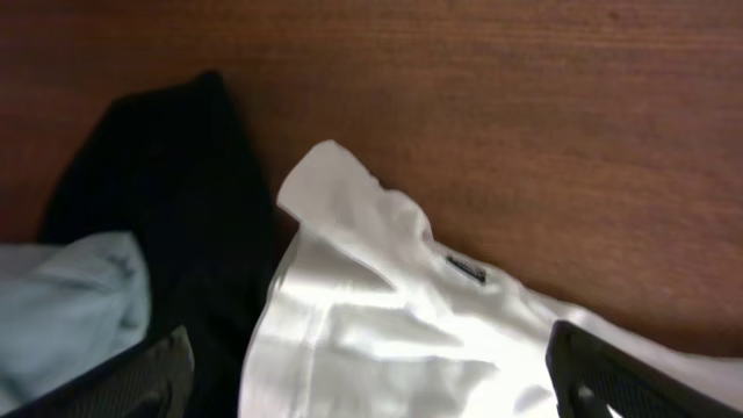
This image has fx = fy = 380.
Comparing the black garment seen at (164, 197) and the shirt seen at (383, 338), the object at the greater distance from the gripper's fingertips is the black garment.
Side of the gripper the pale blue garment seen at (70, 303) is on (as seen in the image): left
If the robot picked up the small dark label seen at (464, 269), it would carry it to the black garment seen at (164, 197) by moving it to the left in the frame.
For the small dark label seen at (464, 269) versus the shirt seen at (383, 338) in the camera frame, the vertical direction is up.
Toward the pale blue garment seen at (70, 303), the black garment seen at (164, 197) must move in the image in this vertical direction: down.
